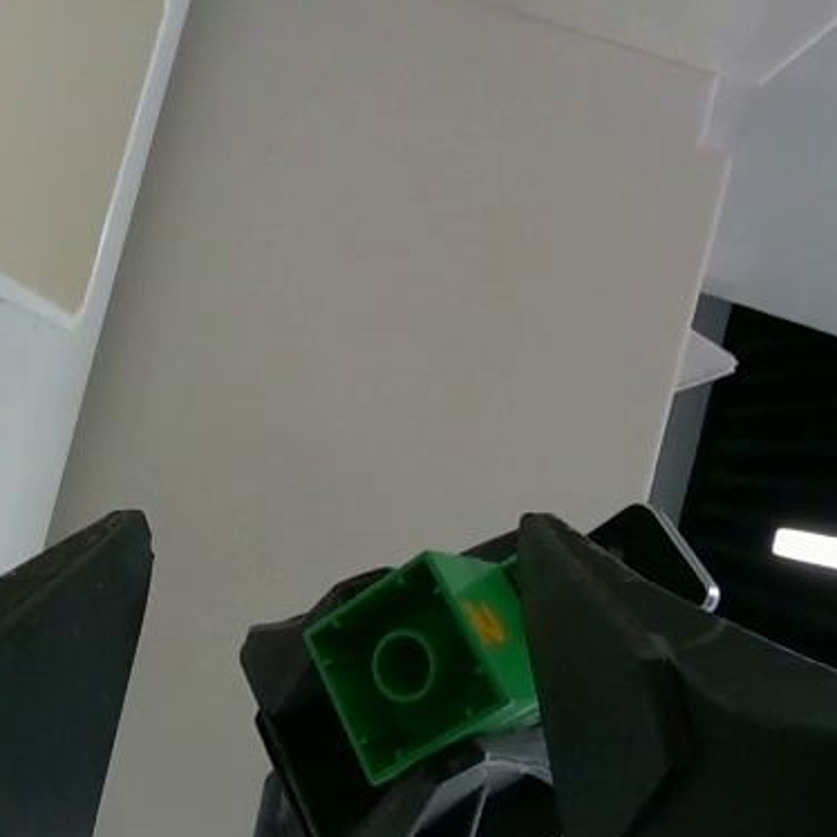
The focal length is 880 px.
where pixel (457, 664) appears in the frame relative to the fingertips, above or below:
below
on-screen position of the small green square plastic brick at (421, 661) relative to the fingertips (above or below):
below
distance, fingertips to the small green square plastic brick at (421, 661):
33 mm
